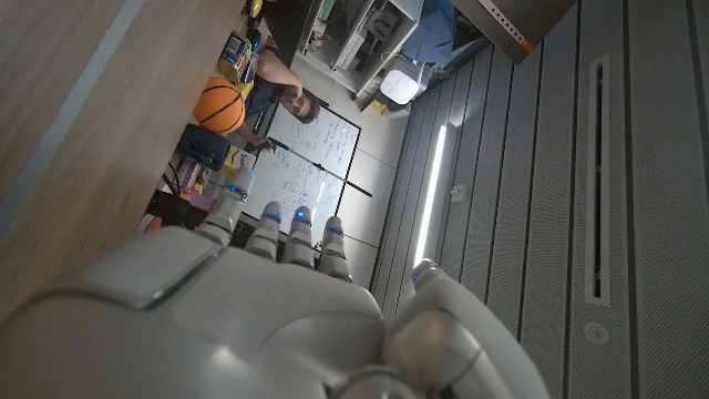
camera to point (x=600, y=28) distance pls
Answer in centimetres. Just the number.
141.6
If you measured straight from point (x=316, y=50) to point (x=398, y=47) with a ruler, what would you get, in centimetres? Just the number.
91.1
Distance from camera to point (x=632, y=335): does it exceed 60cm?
Yes
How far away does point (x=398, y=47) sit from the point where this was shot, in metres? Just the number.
1.879
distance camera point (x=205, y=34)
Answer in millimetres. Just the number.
389
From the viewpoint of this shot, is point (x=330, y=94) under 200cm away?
No
